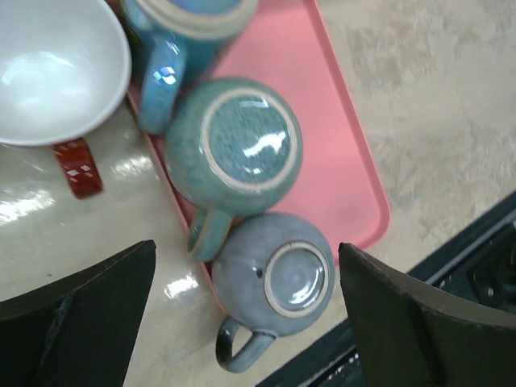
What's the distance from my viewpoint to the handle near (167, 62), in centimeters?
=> The camera is 18.4 cm from the handle near (167, 62).
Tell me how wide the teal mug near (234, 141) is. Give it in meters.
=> That'd be about 0.101 m.
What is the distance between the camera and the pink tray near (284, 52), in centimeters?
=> Estimated at 32.7 cm.
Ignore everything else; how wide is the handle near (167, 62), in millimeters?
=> It measures about 21 mm.
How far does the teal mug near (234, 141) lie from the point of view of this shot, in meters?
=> The camera is 0.212 m from the teal mug near (234, 141).
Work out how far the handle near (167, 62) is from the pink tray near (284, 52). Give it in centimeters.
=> About 17.9 cm.
